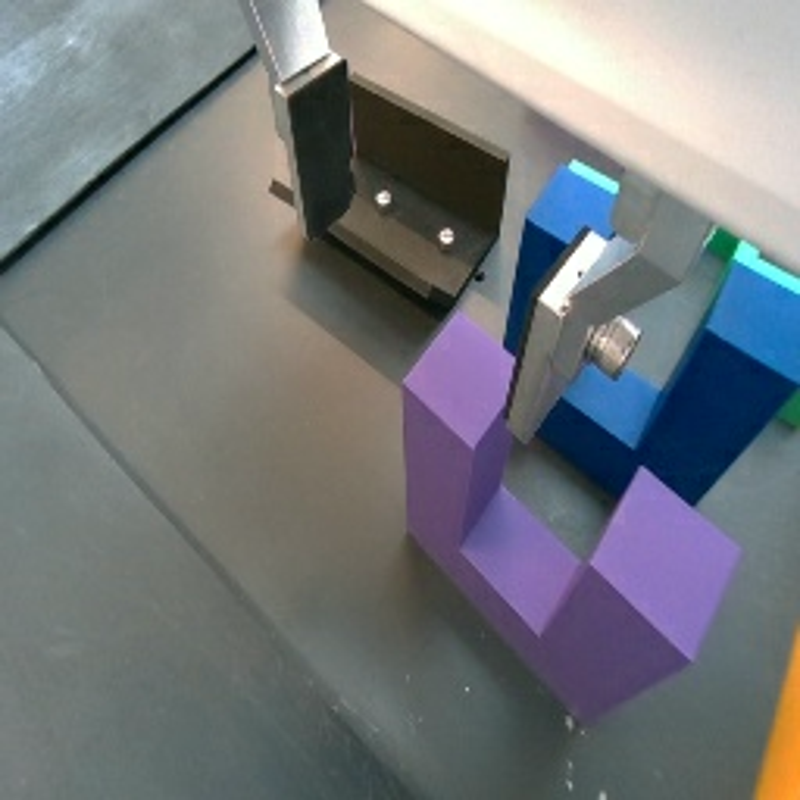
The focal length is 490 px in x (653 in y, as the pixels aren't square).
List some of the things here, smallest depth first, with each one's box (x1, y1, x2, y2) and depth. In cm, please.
- purple U-shaped block: [403, 312, 741, 722], 14.8 cm
- blue U-shaped block: [503, 162, 800, 503], 16.1 cm
- green block: [778, 391, 800, 428], 25.3 cm
- green block: [706, 228, 741, 262], 30.2 cm
- black metal bracket: [328, 75, 509, 306], 32.9 cm

